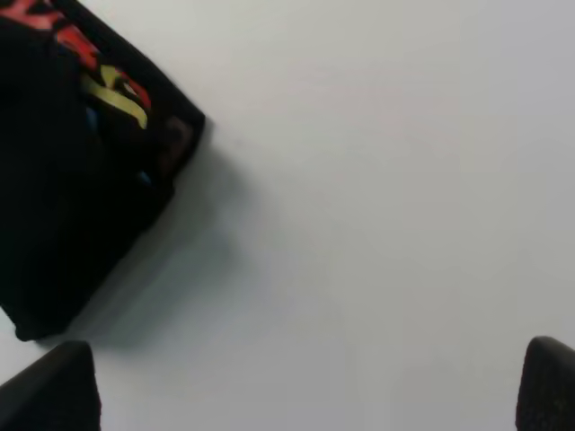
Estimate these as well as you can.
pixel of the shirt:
(72,180)
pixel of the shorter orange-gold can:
Not in the image.
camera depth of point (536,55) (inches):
10.8
